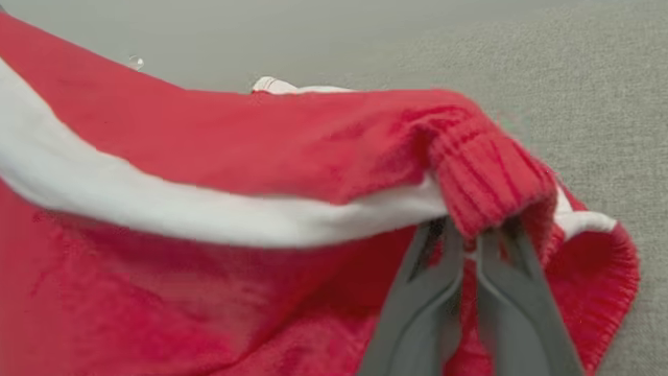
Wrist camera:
Which is nearer to us in this shot, the surface at column 89, row 132 or the surface at column 646, row 84?

the surface at column 89, row 132

What's the depth to the surface at column 514, row 318?

0.067 m

Is the surface at column 192, row 165 farther from the camera than the surface at column 437, row 146?

yes

What is the depth value of the surface at column 607, row 346?

0.137 m

For this image, determine the depth of the surface at column 266, row 115.

0.133 m

Give the 3D distance separating the surface at column 266, row 115 and the surface at column 437, row 146.

0.058 m

